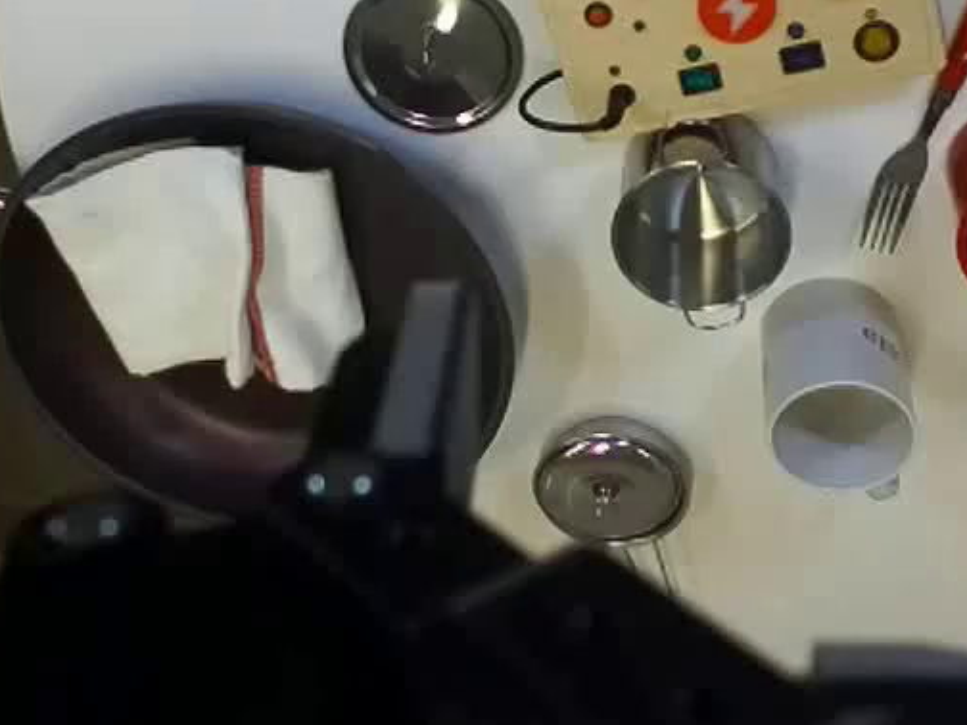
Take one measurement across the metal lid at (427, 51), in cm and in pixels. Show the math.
Actual span ≈ 9.9 cm
Opposite edges: (344, 51), (520, 51)
Apparent span = 520 - 344 = 176 px
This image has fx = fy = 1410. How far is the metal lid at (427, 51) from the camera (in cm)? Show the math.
Depth = focal length * actual span / apparent span = 1410 * 9.9 / 176 = 79.3 cm
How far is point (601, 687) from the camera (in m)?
0.09
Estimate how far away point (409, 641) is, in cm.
9.9
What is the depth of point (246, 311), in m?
0.88
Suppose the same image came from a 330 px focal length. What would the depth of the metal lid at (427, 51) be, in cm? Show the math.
Depth = focal length * actual span / apparent span = 330 * 9.9 / 176 = 18.6 cm
